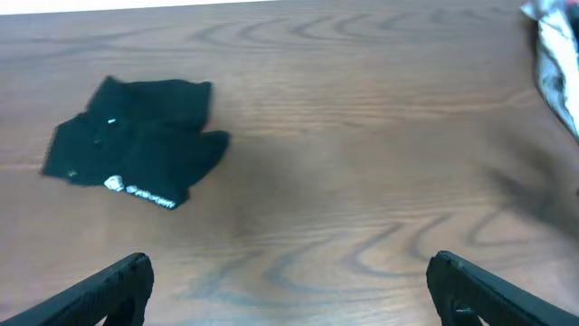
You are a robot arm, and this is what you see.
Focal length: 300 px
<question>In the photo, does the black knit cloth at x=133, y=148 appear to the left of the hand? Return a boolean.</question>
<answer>True</answer>
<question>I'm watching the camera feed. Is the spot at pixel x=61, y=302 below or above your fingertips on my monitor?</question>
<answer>Below</answer>
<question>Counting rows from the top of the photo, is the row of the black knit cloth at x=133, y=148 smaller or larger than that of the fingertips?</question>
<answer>Smaller</answer>
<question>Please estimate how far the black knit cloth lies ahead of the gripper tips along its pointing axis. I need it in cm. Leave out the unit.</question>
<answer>30.0</answer>
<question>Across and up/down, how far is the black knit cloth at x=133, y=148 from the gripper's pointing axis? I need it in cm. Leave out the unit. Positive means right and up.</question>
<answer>(-21.8, -8.7)</answer>
